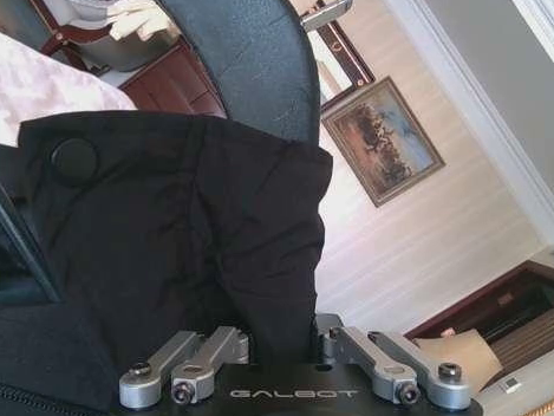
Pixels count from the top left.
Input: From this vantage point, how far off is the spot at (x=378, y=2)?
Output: The range from the camera to the spot at (x=378, y=2) is 3.60 m.
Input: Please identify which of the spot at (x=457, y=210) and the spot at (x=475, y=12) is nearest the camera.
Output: Of the two, the spot at (x=457, y=210) and the spot at (x=475, y=12), the one nearest the camera is the spot at (x=475, y=12).
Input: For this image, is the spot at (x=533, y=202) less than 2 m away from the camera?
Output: No.
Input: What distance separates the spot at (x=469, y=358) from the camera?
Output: From the lens, the spot at (x=469, y=358) is about 2.27 m away.
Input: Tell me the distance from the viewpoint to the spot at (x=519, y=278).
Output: The camera depth at the spot at (x=519, y=278) is 3.51 m.
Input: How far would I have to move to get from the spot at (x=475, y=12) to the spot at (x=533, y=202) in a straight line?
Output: The spot at (x=533, y=202) lies at a distance from the spot at (x=475, y=12) of about 1.52 m.
